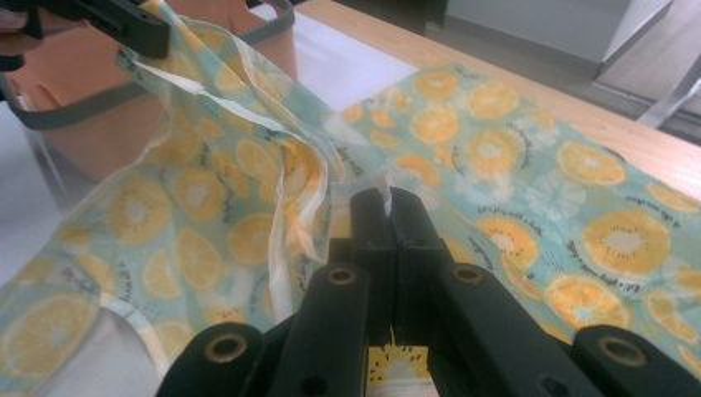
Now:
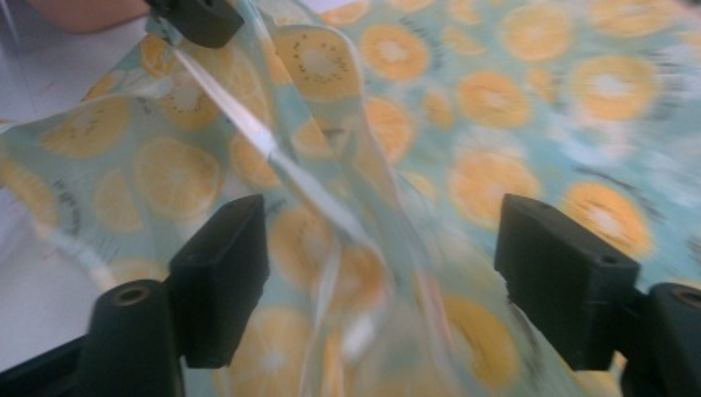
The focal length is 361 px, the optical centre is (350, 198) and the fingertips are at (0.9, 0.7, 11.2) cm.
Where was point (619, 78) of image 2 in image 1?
[494, 144]
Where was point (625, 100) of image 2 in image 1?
[501, 157]
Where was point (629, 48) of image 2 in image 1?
[496, 125]
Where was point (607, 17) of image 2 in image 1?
[479, 107]
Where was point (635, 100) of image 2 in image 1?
[507, 156]
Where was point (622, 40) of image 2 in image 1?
[491, 120]
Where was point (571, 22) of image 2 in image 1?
[457, 114]
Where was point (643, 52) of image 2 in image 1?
[505, 125]
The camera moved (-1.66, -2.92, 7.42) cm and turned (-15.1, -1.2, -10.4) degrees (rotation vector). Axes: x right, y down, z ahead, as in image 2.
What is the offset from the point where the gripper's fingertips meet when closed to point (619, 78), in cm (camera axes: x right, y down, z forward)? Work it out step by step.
Match in image 1: (494, 144)
Lens distortion: small
Corrected for the turn = (494, 144) rotated by (15.1, 1.2, 10.4) degrees = (530, 71)
Disparity in x = 530 - 619 = -89 px
Pixels from centre = 530 - 350 = 180 px
Depth = (focal length * move right - pixels from centre * move ahead) / disparity = (361 * (-1.66) - 180 * 7.42) / (-89) = (-599.26 - 1335.6) / (-89) = -1934.86 / (-89) = 21.7 cm
Right of the camera: about 16.4 cm
Down from the camera: about -7.3 cm
From the fingertips = (right, down, depth) - fingertips = (16.4, -7.3, 21.7) - (0.9, 0.7, 11.2) = (15.5, -8.0, 10.5) cm
Is that point where the fingertips would close? no
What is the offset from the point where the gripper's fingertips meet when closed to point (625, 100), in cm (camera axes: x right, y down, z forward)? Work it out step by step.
Match in image 1: (501, 157)
Lens distortion: small
Corrected for the turn = (501, 157) rotated by (15.1, 1.2, 10.4) degrees = (533, 87)
Disparity in x = 533 - 625 = -92 px
Pixels from centre = 533 - 350 = 183 px
Depth = (focal length * move right - pixels from centre * move ahead) / disparity = (361 * (-1.66) - 183 * 7.42) / (-92) = (-599.26 - 1357.86) / (-92) = -1957.12 / (-92) = 21.3 cm
Right of the camera: about 16.5 cm
Down from the camera: about -5.9 cm
From the fingertips = (right, down, depth) - fingertips = (16.5, -5.9, 21.3) - (0.9, 0.7, 11.2) = (15.6, -6.6, 10.1) cm
Is that point where the fingertips would close? no
